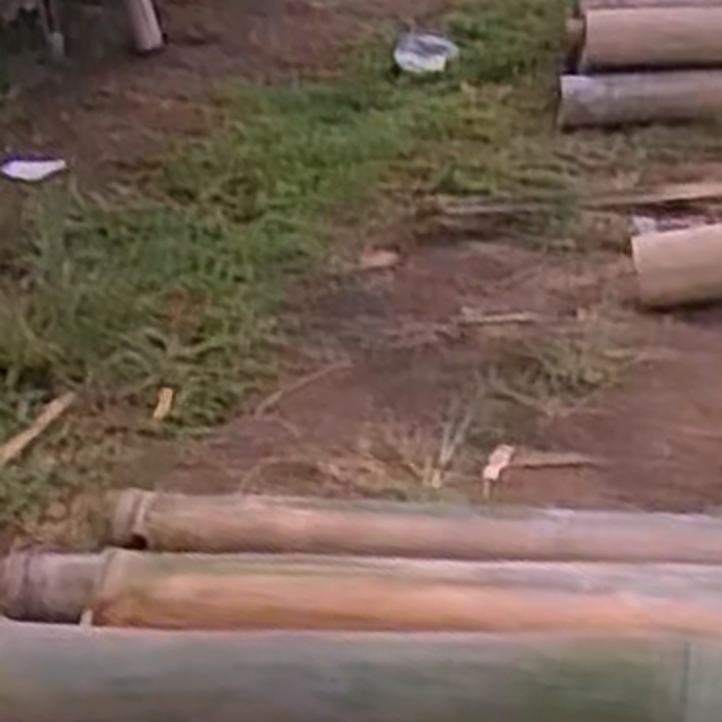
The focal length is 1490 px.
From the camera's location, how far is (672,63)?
223.7 centimetres

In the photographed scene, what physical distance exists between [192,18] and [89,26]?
0.218 m

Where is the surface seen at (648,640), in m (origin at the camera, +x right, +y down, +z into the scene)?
(0.150, 0.146, 0.771)

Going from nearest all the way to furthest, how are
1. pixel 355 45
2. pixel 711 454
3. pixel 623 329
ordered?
pixel 711 454, pixel 623 329, pixel 355 45

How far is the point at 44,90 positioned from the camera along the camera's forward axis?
8.094 feet

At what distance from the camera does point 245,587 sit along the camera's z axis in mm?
1061

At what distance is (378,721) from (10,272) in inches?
42.57

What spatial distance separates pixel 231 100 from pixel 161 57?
26.1 centimetres

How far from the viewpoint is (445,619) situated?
1030 millimetres

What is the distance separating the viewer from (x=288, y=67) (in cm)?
252.2

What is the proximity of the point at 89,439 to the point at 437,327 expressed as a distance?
1.373 feet

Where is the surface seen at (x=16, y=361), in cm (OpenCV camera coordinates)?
(-38.1, 0.0, 164.6)

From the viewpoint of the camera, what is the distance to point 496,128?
7.103 feet

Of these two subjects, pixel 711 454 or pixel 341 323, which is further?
pixel 341 323

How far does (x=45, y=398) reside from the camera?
1.599 meters

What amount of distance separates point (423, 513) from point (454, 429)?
0.150 meters

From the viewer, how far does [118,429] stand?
1.554 m

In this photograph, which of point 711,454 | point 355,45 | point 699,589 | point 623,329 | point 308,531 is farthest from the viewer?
point 355,45

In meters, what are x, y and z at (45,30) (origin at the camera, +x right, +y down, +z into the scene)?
(-0.514, -0.538, 2.462)

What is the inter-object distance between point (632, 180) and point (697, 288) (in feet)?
1.211

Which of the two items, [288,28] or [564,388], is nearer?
[564,388]

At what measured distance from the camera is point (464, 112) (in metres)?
2.220

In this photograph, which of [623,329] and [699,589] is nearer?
[699,589]
